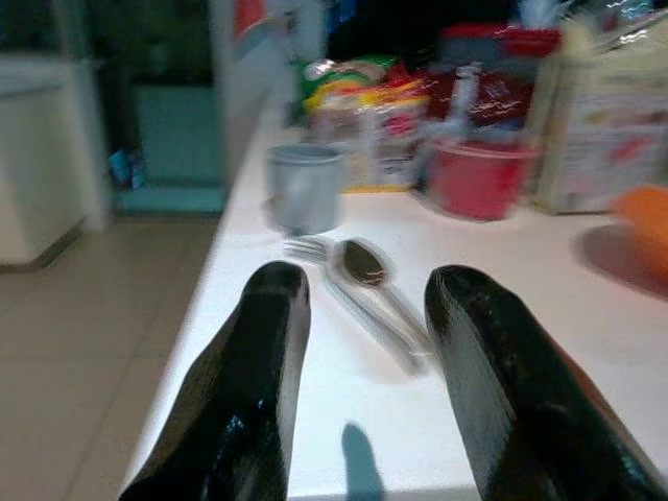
Depth to the spoon near column 360, row 266, please.
Approx. 35.4 centimetres
Is it the spot at column 355, row 290 or the grey mug near column 304, row 188 that's farther from the camera?
The grey mug near column 304, row 188
Less than 100 centimetres from the camera: is that where the spot at column 456, row 234 is? (Y/N)
Y
Can you see whether the spot at column 667, row 297 or the spot at column 439, row 229 is farther from the camera?
The spot at column 439, row 229
Distance of the fork near column 314, row 254 from the lens?
Approx. 38.9 centimetres
What's the camera's distance to the spot at column 490, row 307?
Approx. 7.7 centimetres
